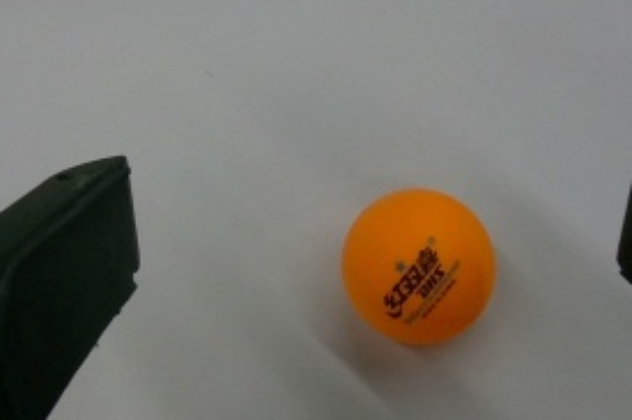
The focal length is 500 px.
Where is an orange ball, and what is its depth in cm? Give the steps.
Location: (419, 253)
Opposite edges: (419, 189), (419, 343)
Apparent size = 343 - 189 = 154 px
Actual size: about 3.7 cm
Distance from the camera = focal length * actual size / apparent size = 500 * 3.7 / 154 = 12.0 cm
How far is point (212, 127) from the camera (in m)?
0.175
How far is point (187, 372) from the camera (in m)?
0.133
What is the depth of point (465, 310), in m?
0.115
